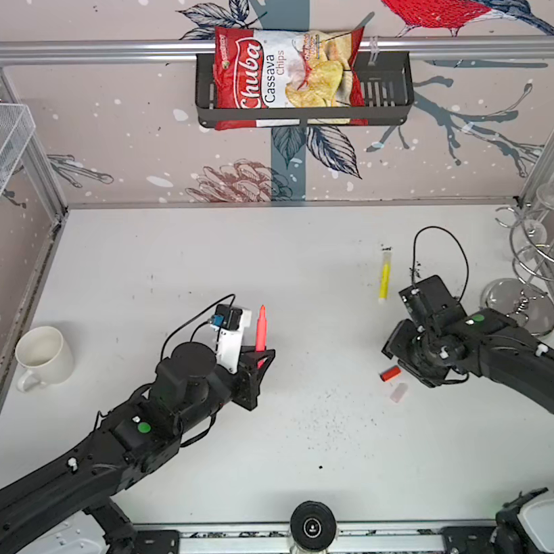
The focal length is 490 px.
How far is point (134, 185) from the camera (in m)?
1.23
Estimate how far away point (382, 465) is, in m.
0.84
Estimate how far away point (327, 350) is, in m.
0.98
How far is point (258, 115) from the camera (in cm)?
91.3
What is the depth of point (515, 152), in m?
1.17
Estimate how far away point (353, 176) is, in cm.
123.1
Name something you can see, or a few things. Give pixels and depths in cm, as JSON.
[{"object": "white ceramic mug", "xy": [44, 355], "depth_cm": 89.4}, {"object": "black round knob on rail", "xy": [312, 525], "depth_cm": 67.2}, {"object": "red cassava chips bag", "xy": [255, 67], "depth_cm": 89.1}]
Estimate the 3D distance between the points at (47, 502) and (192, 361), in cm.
20.6
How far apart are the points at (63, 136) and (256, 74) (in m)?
0.51
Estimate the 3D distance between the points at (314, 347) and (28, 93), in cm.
80.4
